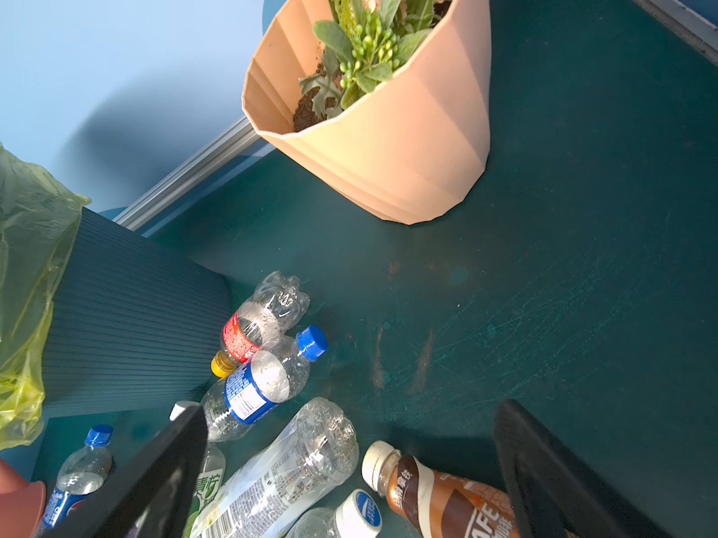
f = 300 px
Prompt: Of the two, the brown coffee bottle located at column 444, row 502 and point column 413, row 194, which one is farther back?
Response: point column 413, row 194

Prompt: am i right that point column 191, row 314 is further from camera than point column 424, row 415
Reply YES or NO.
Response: YES

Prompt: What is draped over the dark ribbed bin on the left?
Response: A yellow-green plastic bag

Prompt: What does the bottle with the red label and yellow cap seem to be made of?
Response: It seems to be made of clear, thin plastic.

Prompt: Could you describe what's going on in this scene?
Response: Several plastic drink bottles lie together on a scuffed dark green surface, with two dark gripper fingers reaching in from the bottom edge. A peach-coloured pot holding a leafy plant stands at the top, and a dark ribbed container is on the left. Behind them is a pale blue wall or panel with a metallic-looking rail along its base.

